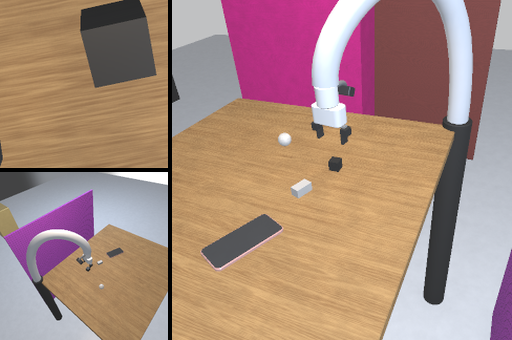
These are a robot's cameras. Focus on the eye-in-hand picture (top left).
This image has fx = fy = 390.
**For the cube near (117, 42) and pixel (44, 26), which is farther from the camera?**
It would be pixel (44, 26).

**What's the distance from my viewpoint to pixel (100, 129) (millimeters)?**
I'd estimate 219 mm.

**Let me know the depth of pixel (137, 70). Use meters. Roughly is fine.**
That's 0.17 m.

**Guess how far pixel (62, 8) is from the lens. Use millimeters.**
I'd say 184 mm.

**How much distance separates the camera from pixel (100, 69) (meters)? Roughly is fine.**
Close to 0.17 m.

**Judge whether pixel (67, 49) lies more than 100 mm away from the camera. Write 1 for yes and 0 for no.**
1

